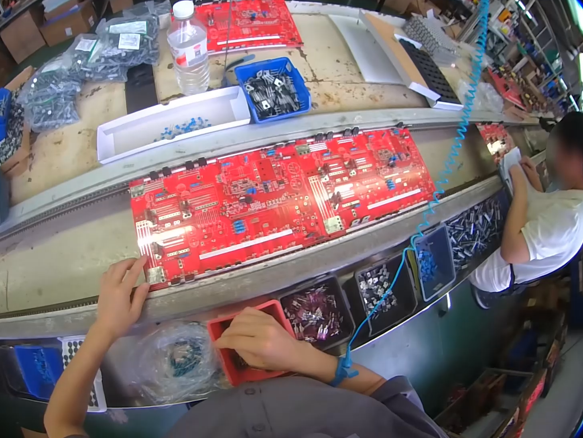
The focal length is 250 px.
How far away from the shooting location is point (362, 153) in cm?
48.8

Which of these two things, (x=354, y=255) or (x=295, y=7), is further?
(x=295, y=7)

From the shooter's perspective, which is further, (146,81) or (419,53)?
(419,53)

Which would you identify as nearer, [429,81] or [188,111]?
[188,111]

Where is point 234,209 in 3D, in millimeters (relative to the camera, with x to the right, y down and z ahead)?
(-95, -15, 402)

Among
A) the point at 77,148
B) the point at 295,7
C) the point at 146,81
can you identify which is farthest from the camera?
the point at 295,7

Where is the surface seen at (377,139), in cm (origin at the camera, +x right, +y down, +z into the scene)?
(19.3, -17.2, 50.5)

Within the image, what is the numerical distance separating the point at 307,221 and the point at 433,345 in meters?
1.318

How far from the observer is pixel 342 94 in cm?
52.9

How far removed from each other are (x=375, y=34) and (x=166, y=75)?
535 mm

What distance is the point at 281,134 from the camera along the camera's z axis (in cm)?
44.7

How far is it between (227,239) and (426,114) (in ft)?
1.973

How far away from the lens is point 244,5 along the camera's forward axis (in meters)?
0.458

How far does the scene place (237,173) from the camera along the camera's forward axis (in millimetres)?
419

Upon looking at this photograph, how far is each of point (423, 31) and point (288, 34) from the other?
1.839ft

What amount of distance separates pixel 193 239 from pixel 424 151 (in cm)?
67.2

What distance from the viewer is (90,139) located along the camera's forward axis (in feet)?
1.200

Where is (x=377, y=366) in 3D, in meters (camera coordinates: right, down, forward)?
(0.470, 0.763, 1.073)

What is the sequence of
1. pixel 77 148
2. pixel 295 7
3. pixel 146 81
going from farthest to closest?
pixel 295 7 > pixel 146 81 > pixel 77 148

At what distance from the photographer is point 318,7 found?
0.551 metres

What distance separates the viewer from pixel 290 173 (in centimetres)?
43.9

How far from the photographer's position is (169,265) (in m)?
0.355

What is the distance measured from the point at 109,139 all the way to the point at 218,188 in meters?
0.260
